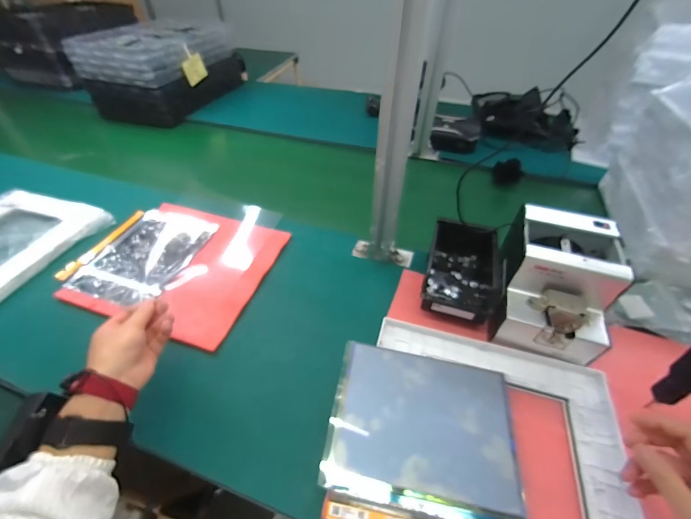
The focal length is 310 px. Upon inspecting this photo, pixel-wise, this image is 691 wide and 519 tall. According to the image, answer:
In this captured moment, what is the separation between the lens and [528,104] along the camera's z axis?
2.950ft

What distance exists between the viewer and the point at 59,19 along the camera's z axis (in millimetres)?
1115

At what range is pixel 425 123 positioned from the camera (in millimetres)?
798

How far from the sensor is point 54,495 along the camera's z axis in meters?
0.251

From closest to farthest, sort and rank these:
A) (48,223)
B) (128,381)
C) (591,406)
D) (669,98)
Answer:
(128,381) < (591,406) < (669,98) < (48,223)

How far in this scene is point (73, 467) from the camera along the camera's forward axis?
0.891 feet

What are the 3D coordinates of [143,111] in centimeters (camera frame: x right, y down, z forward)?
(-63.4, -46.5, 97.4)

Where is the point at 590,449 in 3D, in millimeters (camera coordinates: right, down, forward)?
(284, 220, 360)

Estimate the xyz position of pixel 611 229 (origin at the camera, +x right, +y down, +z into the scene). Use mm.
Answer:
(361, -41, 420)

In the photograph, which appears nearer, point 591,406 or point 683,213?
point 591,406

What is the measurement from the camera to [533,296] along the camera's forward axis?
420 mm

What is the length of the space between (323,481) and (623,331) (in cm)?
47.7

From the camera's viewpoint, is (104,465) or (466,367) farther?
(466,367)

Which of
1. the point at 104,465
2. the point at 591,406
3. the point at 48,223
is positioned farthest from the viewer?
the point at 48,223

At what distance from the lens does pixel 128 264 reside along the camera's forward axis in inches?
22.22

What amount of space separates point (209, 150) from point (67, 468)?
111.1 centimetres

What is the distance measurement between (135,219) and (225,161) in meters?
0.641

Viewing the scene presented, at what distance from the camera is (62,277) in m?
0.538

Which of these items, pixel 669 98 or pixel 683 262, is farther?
pixel 669 98

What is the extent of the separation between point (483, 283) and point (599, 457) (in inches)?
10.19

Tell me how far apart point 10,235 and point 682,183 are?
1120mm

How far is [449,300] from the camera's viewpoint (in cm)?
51.1

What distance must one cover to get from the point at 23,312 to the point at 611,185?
1.097 m
